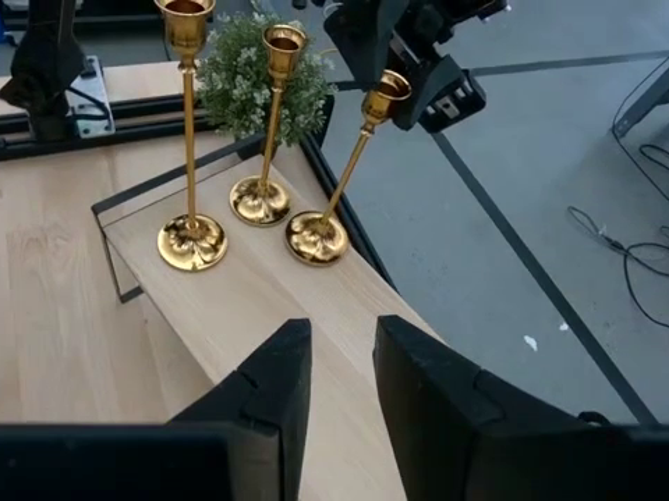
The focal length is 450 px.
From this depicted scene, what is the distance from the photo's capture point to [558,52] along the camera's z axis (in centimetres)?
293.3

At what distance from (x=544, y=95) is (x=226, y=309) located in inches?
106.57

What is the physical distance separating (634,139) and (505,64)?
804 millimetres

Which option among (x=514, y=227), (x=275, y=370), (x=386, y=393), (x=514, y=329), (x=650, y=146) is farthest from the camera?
(x=650, y=146)

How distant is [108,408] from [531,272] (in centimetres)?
173.0

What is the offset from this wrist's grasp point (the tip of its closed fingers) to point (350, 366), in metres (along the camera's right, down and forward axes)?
(0.012, 0.084, 0.294)

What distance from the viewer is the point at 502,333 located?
1.662m

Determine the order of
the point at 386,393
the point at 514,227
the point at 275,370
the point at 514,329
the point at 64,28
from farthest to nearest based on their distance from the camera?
the point at 514,227, the point at 514,329, the point at 64,28, the point at 386,393, the point at 275,370

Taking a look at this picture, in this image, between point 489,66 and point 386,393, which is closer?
point 386,393

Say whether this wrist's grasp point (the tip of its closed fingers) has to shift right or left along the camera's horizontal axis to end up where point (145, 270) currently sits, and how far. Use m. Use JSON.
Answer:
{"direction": "left", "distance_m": 0.177}

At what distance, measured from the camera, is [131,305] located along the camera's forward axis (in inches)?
21.06

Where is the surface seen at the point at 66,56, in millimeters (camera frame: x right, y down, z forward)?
(-334, -242, 534)

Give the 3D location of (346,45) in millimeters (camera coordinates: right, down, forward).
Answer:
(8, -147, 327)

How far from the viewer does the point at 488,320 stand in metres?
1.676

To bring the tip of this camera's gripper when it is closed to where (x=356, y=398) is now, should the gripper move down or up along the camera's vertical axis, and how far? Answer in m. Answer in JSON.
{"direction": "down", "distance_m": 0.107}

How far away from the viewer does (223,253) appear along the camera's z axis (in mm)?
433

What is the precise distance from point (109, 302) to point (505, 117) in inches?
91.68

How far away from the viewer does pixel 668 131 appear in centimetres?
267.3

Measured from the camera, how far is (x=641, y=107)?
2505 millimetres

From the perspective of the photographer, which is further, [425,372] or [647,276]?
[647,276]

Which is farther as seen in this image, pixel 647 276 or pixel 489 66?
pixel 489 66

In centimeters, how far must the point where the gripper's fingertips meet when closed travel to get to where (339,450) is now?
28.8

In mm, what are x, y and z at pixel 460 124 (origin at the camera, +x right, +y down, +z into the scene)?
(616, -623, 2301)

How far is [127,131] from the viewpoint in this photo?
2.177 feet

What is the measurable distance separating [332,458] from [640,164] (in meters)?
2.673

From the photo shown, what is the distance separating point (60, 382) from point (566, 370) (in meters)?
1.631

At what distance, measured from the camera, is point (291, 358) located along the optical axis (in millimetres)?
78
